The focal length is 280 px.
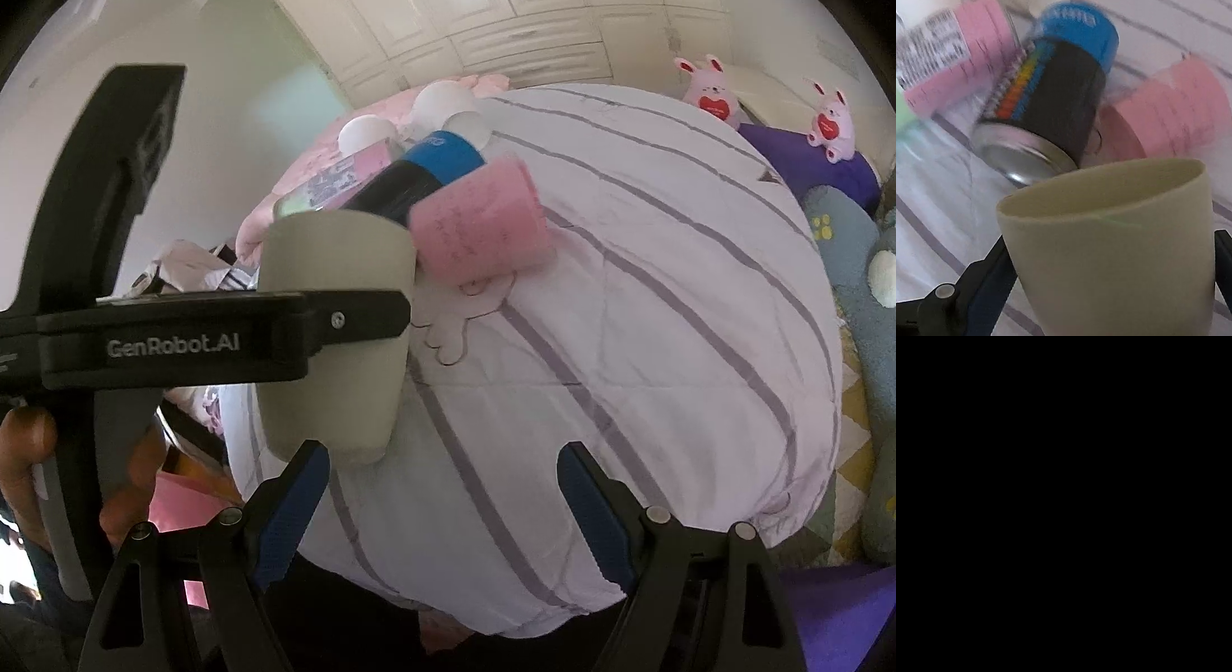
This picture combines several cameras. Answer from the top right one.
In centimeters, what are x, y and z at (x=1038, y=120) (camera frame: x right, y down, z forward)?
(-1.2, -2.2, 12.9)

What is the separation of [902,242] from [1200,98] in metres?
0.21

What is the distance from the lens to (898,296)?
0.15m

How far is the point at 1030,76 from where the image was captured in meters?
0.14

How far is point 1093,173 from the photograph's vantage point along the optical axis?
0.373 ft

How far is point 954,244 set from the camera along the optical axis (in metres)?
0.16

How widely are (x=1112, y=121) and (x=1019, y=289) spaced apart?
4.37 inches

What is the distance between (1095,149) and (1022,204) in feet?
0.30

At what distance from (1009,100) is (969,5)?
3.84 inches

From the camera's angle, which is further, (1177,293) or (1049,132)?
(1049,132)

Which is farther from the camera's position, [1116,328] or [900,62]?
[900,62]

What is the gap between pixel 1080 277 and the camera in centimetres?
7.0

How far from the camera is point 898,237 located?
0.539 ft

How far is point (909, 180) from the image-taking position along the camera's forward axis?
18.2cm

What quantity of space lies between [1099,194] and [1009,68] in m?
0.09

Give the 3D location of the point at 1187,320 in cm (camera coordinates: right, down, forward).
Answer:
(3.8, 5.1, 7.5)

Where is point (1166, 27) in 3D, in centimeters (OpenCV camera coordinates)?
(9.6, -13.9, 23.7)

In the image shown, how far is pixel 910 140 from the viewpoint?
0.20 meters

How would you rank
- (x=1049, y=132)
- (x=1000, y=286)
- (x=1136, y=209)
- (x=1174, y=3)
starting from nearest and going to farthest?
(x=1136, y=209), (x=1000, y=286), (x=1049, y=132), (x=1174, y=3)

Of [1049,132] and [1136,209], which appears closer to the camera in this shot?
[1136,209]

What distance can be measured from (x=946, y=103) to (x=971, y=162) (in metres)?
0.05

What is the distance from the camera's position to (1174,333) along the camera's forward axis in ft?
0.24

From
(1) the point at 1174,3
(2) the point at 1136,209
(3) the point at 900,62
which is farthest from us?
(1) the point at 1174,3
